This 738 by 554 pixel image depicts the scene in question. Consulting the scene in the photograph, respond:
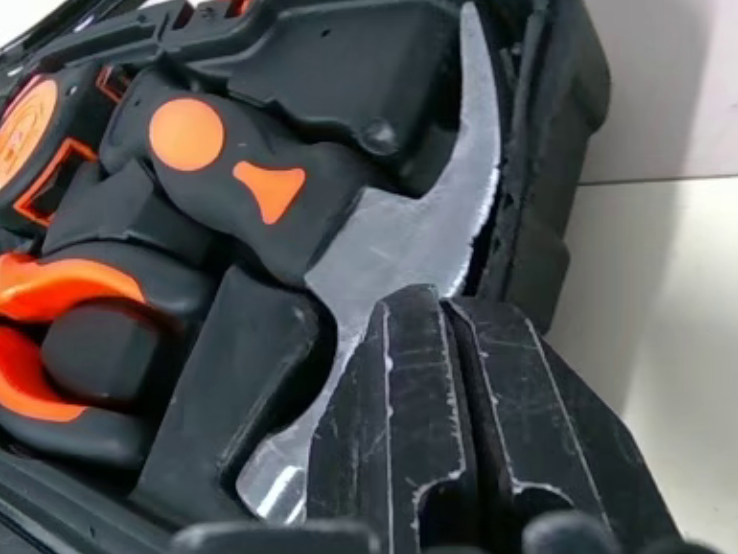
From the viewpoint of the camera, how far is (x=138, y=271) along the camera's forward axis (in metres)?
0.17

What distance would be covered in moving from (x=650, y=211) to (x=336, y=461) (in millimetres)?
92

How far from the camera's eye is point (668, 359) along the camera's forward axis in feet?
0.40

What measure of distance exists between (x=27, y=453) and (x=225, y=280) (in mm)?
65

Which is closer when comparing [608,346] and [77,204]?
[608,346]

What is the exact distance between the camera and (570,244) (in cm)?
14.4

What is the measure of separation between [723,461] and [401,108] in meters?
0.08

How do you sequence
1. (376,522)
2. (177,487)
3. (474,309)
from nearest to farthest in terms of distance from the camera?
(376,522)
(474,309)
(177,487)

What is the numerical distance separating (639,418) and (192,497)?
0.268ft

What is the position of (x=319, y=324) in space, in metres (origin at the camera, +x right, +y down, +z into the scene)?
(-0.009, 0.009, 0.137)

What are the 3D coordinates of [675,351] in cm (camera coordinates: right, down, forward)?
(5.1, 1.2, 12.3)

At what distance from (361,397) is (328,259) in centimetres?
6.6

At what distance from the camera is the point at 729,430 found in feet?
0.37

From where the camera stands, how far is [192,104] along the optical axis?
182mm

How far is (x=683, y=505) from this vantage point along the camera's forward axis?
0.11 meters

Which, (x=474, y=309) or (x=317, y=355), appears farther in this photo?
(x=317, y=355)

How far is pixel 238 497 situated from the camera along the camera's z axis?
0.438 feet

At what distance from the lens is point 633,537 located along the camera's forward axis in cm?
5.8

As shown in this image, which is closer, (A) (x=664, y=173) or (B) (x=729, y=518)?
(B) (x=729, y=518)

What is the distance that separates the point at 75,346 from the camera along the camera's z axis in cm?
17.9

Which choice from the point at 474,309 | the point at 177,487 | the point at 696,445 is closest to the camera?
the point at 474,309

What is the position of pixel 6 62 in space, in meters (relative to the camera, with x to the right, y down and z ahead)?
(-0.161, -0.096, 0.342)
